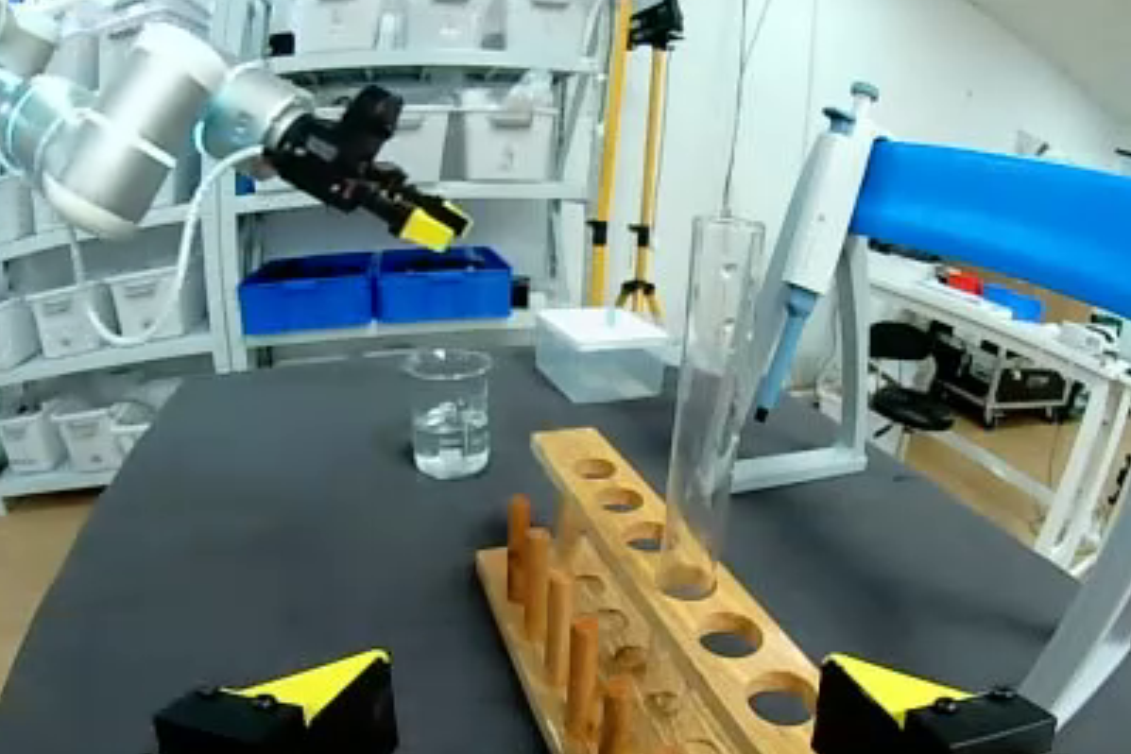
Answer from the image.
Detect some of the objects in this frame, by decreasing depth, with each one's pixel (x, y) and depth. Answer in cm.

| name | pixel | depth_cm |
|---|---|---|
| black office chair | [905, 409] | 190.0 |
| blue plastic bin | [466, 282] | 169.2 |
| white storage bin | [503, 143] | 156.6 |
| blue plastic bin | [313, 293] | 154.3 |
| white storage bin | [140, 296] | 138.4 |
| white storage bin | [591, 355] | 56.8 |
| glass beaker | [449, 386] | 40.2 |

